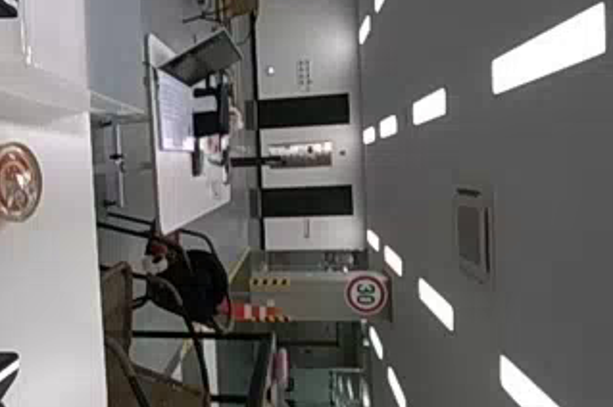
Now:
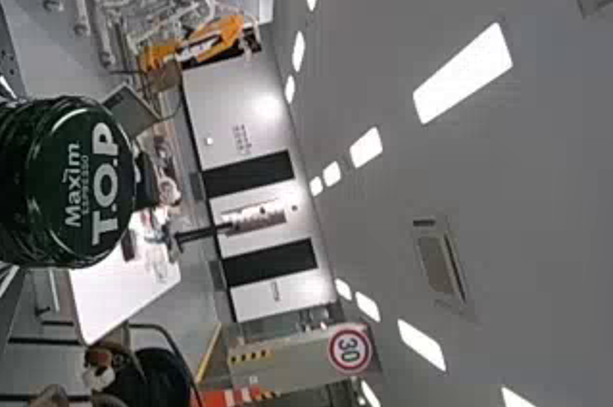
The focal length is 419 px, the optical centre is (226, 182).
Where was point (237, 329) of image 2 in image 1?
[263, 256]
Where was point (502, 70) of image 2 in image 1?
[593, 53]
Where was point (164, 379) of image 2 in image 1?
[207, 277]
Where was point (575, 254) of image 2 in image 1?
[608, 250]
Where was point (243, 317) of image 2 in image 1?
[270, 247]
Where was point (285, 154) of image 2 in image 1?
[344, 97]
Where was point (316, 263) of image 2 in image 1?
[351, 211]
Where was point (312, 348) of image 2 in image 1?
[330, 286]
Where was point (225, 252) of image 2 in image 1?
[266, 183]
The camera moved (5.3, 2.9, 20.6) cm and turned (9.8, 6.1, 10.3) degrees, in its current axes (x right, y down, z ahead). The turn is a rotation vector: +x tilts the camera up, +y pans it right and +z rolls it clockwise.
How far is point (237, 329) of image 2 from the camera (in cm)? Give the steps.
Match in image 1: (263, 256)
Lens distortion: small
With the camera's turn undone = (263, 256) rotated by (-9.8, -6.1, -10.3) degrees = (239, 328)
Parallax in x = 239 − 237 = 2 px, too small to triangulate
Depth by eye ≈ 707.4 cm
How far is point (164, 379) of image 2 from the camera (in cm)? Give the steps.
Match in image 1: (207, 277)
Lens distortion: small
With the camera's turn undone = (207, 277) rotated by (-9.8, -6.1, -10.3) degrees = (185, 363)
Parallax in x = 185 − 164 = 21 px
Pixels from centre = 185 − 226 = -41 px
Depth = (focal length × move right − pixels from centre × move ahead) / parallax = (419 × 5.3 − (-41) × 20.6) / 21 = (2220.7 − (-844.6)) / 21 = 3065.3 / 21 = 146.0 cm
